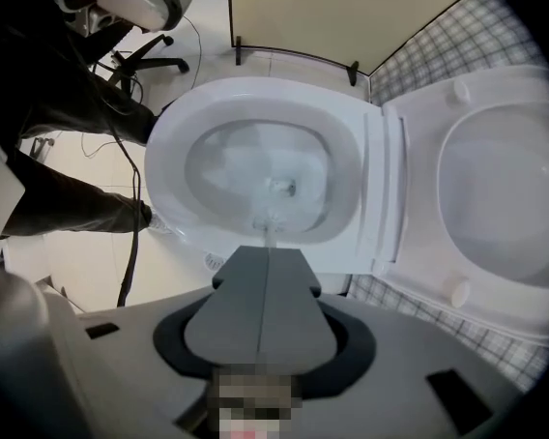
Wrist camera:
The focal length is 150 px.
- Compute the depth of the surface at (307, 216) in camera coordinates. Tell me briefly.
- Somewhere near 40.6 cm.
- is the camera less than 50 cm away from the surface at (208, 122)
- Yep.
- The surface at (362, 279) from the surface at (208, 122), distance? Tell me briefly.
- Close to 85.0 cm.
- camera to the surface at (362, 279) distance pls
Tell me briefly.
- About 64.0 cm from the camera.
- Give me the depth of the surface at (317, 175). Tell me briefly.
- It's 39.9 cm away.
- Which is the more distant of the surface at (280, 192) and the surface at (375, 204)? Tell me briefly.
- The surface at (280, 192) is more distant.
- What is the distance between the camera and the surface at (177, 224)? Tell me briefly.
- Maybe 20.9 cm.
